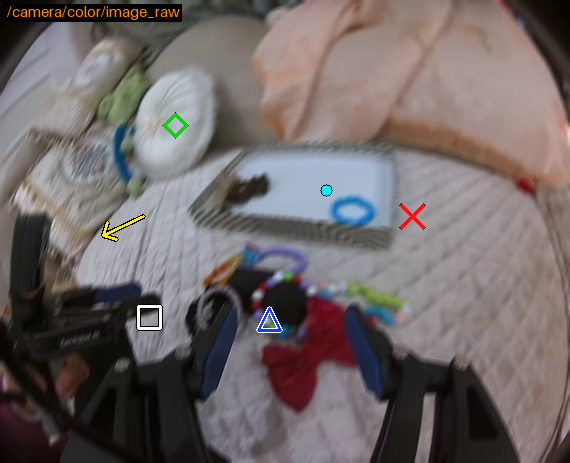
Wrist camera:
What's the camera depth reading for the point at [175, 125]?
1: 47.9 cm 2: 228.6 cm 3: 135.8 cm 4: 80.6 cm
1: 47.9 cm
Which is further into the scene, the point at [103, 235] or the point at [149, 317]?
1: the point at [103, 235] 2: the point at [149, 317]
1: the point at [103, 235]
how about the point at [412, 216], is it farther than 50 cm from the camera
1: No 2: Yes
1: No
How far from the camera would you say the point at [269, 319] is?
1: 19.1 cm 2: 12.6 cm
1: 19.1 cm
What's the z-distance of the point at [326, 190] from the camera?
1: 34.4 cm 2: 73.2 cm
1: 34.4 cm
